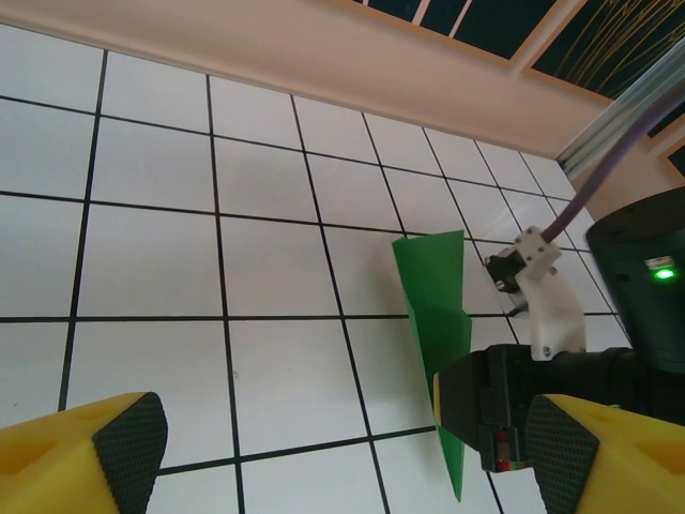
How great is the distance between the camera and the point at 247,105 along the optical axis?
0.466 meters

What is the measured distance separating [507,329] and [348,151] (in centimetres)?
26.7

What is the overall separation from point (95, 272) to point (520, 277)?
286 millimetres

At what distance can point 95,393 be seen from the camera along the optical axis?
0.257 metres

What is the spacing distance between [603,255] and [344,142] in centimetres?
37.4

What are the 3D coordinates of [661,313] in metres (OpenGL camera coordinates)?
(0.121, -0.020, -0.158)

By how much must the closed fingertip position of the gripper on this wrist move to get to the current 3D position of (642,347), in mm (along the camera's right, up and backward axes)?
(122, -2, -77)

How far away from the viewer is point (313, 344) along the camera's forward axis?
33.9 cm

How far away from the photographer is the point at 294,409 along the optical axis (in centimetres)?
30.4

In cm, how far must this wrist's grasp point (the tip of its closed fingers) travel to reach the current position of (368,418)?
24.7

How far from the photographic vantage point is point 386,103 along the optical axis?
23.54 inches

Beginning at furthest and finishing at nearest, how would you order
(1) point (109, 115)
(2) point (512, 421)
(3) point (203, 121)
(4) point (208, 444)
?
(3) point (203, 121) > (1) point (109, 115) > (4) point (208, 444) > (2) point (512, 421)

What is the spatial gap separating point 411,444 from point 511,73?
20.97 inches

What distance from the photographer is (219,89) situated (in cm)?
46.1

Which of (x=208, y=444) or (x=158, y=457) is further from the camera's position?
(x=208, y=444)

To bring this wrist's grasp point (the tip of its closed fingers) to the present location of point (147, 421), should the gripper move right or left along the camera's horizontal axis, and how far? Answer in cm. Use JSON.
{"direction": "left", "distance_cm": 4.1}

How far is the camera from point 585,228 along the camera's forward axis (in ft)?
2.130

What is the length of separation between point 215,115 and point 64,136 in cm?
14.1

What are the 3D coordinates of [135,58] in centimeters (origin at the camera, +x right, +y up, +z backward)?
(-21.2, 20.8, -43.4)

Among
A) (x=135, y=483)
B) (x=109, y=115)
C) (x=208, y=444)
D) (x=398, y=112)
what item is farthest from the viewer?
(x=398, y=112)

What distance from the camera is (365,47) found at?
0.522 m

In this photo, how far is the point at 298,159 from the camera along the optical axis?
0.453 m

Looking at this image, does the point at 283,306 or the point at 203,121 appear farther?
the point at 203,121

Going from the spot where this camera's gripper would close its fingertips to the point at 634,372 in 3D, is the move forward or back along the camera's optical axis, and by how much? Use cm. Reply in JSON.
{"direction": "forward", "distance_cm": 9.2}

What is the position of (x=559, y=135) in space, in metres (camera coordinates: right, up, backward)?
(0.390, 0.221, -0.749)

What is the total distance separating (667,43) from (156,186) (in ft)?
2.441

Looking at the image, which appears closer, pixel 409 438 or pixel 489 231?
pixel 409 438
